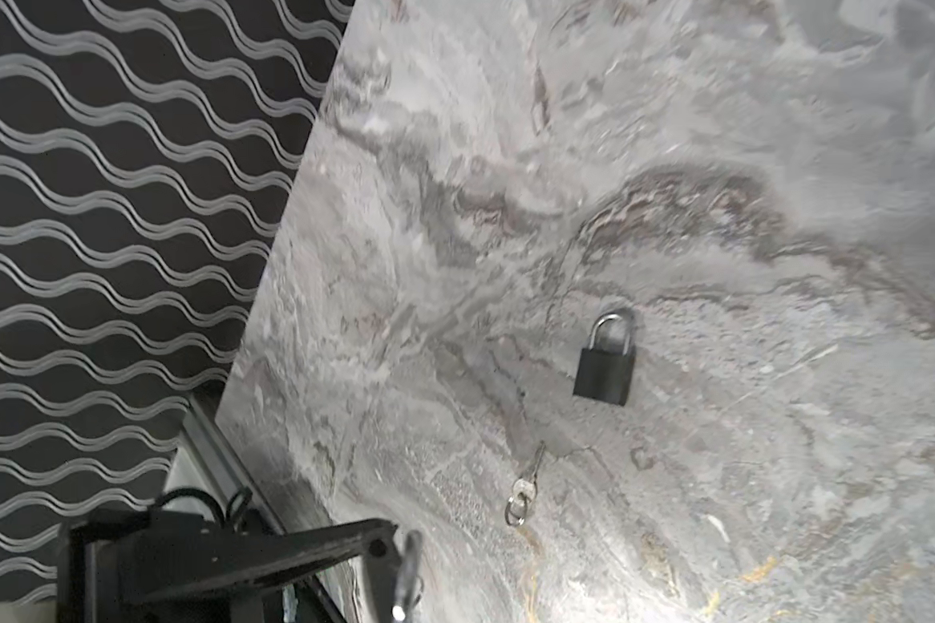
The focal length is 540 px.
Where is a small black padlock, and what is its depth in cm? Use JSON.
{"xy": [602, 381], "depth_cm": 31.4}
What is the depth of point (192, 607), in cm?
19.1
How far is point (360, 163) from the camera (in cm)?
51.0
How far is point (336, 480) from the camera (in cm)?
48.0
